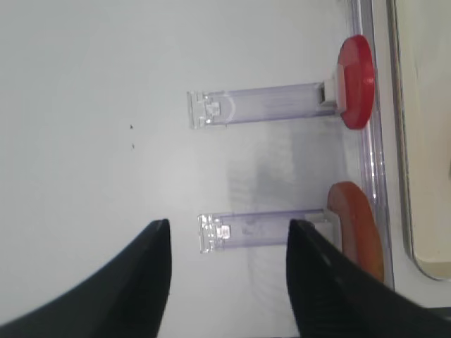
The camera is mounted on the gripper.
For alignment with the tomato slice near x=356, y=80, the direction of travel is right.
Along the tool axis, the tomato slice near x=356, y=80 sits beyond the tool tip by 18 cm.
As shown by the wrist cam, the gripper reaches the tomato slice near x=356, y=80 in aim by moving up.
